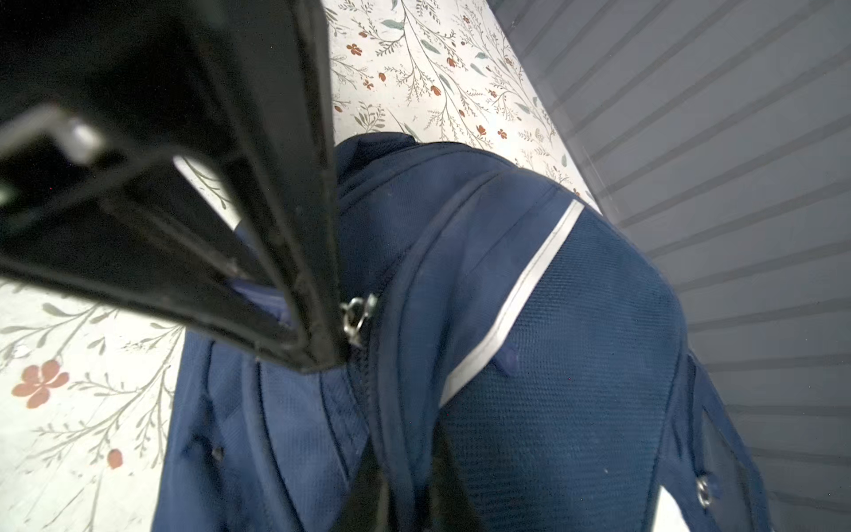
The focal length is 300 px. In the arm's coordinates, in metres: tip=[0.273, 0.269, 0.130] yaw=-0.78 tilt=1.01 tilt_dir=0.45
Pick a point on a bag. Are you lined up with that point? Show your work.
Bag: at (524, 397)
Spot straight below the gripper: (319, 423)
Offset right in the image ≈ 0.057 m
Offset up in the image ≈ 0.010 m
Image right, in the arm's axes = (cos(yaw), sin(yaw)) = (cos(-0.78), sin(-0.78)) = (0.711, -0.703)
Image up, in the arm's axes = (-sin(yaw), cos(yaw)) = (0.703, 0.711)
Move = offset right × image right + offset up × image up = 0.057 × (0.711, -0.703) + 0.010 × (0.703, 0.711) = (0.048, -0.033) m
Target = tip + move = (0.273, 0.269) + (0.048, -0.033) = (0.321, 0.236) m
Distance to move = √(0.048² + (-0.033)²) = 0.058 m
Lined up (within 0.02 m)? 0.058 ≥ 0.02, so no
